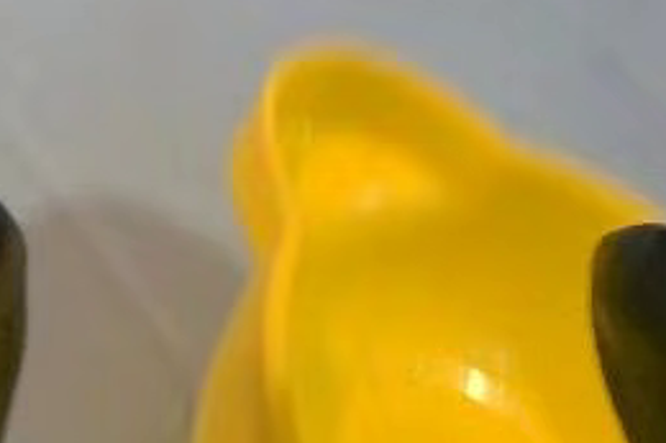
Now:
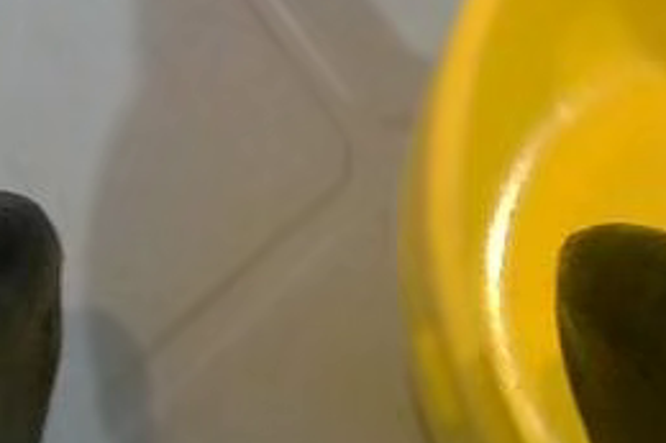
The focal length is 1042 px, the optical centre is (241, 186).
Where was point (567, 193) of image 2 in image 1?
[362, 436]
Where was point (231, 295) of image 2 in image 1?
out of view
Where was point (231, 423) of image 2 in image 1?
out of view
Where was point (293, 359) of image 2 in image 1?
out of view
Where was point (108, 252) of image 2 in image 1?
out of view
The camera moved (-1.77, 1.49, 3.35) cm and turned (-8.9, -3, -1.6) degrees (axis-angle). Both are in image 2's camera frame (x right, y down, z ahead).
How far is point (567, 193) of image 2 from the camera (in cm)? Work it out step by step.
In image 1: (362, 436)
Lens distortion: small
With the camera's turn undone = (362, 436) rotated by (8.9, 3, 1.6) degrees = (409, 275)
Parallax in x = 409 - 567 = -158 px
Pixels from centre = 409 - 241 = 168 px
Depth = (focal length * move right - pixels from centre * move ahead) / parallax = (1042 * (-1.77) - 168 * 3.35) / (-158) = (-1844.34 - 562.8) / (-158) = -2407.14 / (-158) = 15.2 cm
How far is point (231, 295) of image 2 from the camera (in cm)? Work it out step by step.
In image 1: out of view, so can't triangulate
Depth by eye ~ 14.7 cm
